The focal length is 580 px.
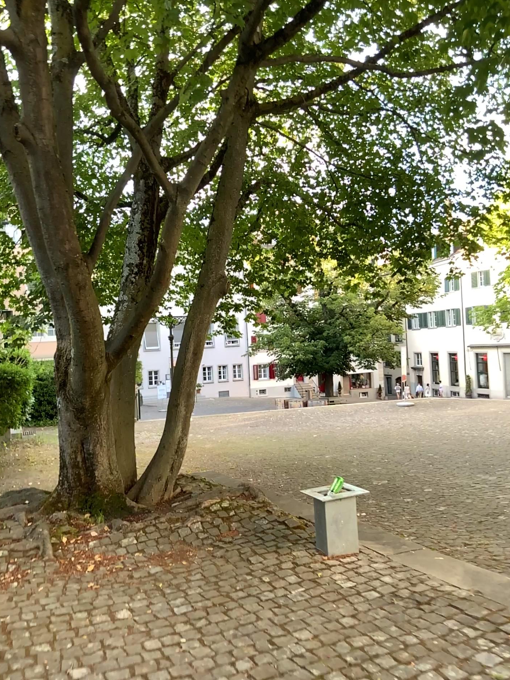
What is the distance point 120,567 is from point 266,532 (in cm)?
109

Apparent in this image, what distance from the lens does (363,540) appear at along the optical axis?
417 cm

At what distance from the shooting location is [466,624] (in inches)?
110

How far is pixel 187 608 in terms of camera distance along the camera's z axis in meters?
3.10

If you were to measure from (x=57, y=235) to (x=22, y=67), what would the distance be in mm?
1069

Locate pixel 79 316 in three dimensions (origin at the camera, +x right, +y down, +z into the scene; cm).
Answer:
(-135, -18, 443)

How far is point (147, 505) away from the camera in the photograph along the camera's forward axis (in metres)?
4.87

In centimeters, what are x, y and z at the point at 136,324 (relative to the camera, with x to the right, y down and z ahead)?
(-92, -12, 447)

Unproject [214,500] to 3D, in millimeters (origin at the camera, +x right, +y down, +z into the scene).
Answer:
(-347, 1385, 4996)

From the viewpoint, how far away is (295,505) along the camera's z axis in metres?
4.88

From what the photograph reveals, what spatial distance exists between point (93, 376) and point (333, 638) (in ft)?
9.36

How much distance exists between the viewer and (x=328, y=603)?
3089mm

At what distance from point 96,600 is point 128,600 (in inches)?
7.3

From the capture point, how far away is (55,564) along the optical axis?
3.78m

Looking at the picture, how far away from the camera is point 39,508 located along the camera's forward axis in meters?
4.82

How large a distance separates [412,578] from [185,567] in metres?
1.40

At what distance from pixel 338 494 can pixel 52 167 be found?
2.93 meters

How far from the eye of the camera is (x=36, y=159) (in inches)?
155
